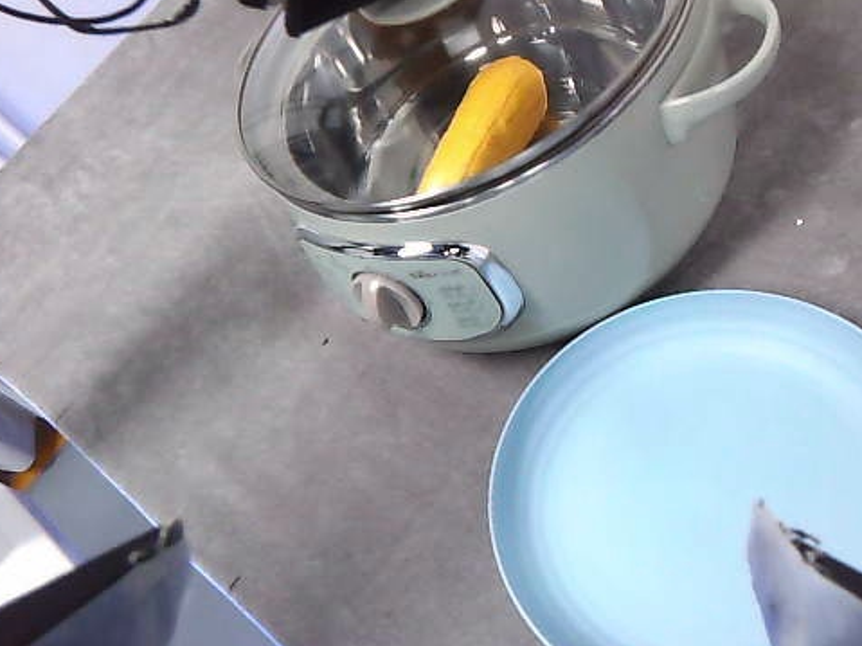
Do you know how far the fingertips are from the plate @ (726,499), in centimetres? 26.9
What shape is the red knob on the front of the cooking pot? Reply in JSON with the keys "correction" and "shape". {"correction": "The knob is grey, not red", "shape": "round"}
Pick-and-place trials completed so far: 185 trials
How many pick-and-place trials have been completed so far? 185 trials
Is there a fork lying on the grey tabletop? No, there's no fork.
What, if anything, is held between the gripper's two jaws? The gripper's jaws are open and holding nothing.
